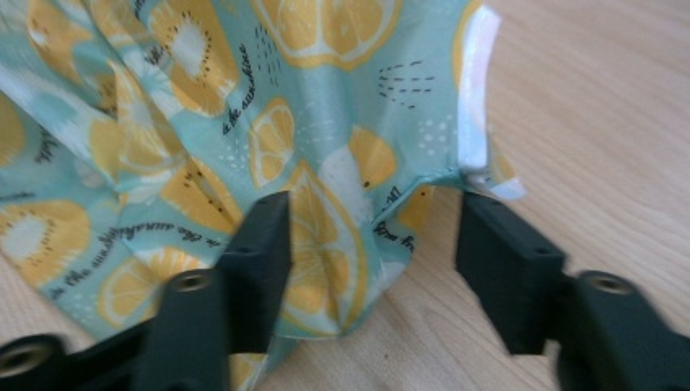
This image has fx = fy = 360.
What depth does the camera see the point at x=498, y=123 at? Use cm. 20.8 centimetres
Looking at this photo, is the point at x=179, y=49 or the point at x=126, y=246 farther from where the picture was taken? The point at x=179, y=49
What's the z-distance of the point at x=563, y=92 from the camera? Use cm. 22.7 centimetres
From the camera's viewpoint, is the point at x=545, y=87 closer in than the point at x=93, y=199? No
